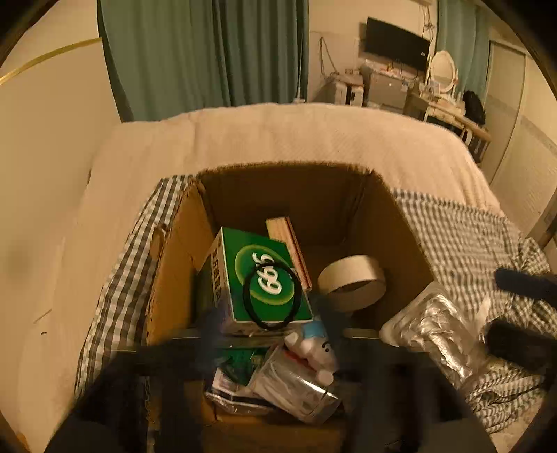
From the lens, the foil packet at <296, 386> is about sixteen centimetres away.
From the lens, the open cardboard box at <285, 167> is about twenty-two centimetres away.
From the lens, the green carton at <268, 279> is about seventeen centimetres away.
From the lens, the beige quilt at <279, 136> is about forty-five centimetres away.
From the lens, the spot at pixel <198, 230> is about twenty-three centimetres away.
